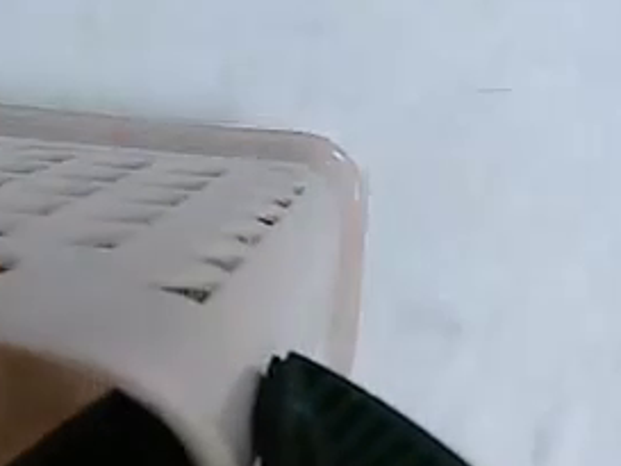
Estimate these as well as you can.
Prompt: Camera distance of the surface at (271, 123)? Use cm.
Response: 29.3 cm

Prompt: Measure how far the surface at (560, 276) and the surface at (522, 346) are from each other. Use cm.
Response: 2.3 cm

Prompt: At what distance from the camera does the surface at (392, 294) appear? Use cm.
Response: 28.3 cm

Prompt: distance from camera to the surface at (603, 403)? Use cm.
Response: 27.6 cm

